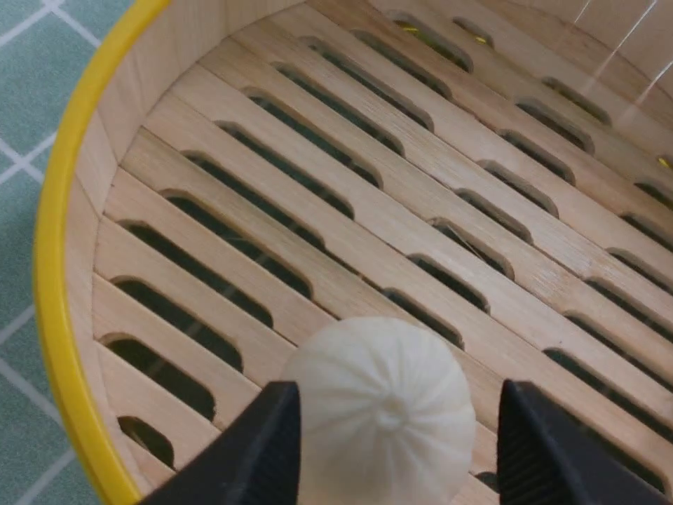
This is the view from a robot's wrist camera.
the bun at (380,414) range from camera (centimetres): 14
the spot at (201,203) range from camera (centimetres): 19
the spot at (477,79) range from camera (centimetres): 22
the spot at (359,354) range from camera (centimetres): 15
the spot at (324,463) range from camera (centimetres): 14
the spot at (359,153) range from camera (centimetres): 21
